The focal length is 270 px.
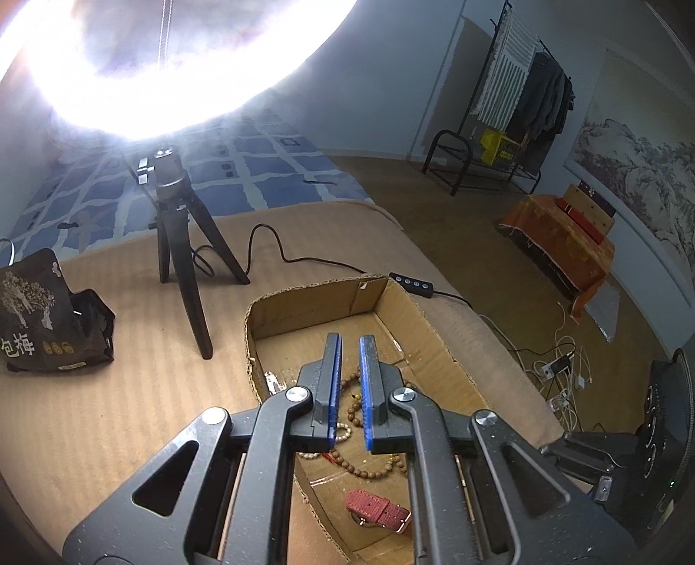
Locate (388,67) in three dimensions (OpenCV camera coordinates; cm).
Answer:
(24.8, -129.6, 129.6)

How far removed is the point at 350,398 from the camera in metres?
0.245

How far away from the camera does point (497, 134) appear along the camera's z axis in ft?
5.099

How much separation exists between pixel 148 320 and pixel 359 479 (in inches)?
11.20

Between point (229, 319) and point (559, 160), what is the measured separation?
130.95 inches

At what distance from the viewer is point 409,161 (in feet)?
6.364

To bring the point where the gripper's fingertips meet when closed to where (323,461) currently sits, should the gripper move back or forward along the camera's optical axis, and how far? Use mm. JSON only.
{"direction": "forward", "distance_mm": 64}

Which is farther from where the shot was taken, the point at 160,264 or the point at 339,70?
the point at 339,70

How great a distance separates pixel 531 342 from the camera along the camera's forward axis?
82.3 cm

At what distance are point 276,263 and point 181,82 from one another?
274 mm

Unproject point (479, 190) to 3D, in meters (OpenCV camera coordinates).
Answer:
(1.049, -0.679, 1.899)

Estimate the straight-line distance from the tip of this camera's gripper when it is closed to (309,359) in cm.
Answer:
15.0

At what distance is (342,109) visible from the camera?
1422mm

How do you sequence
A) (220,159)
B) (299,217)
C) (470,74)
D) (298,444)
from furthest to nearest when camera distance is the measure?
1. (470,74)
2. (220,159)
3. (299,217)
4. (298,444)

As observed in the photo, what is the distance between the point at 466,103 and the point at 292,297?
2286 millimetres

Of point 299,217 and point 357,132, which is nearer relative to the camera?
point 299,217

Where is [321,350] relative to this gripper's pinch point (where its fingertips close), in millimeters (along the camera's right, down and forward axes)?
(-29, 45, 145)

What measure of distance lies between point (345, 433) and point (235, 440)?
0.619ft

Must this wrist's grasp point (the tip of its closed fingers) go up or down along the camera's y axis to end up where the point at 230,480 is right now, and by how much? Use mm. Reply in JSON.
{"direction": "down", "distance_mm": 22}

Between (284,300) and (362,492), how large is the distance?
7.26 inches

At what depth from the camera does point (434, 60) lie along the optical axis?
4.381 ft

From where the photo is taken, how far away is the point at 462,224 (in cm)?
135.4

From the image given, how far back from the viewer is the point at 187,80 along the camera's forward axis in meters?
0.117

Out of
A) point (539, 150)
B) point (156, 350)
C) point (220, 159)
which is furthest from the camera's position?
point (539, 150)

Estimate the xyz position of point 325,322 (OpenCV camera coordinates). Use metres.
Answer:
(-0.027, 0.055, 0.306)

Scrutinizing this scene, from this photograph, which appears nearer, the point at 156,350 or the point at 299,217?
the point at 156,350

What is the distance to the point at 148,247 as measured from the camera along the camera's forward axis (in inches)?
12.62
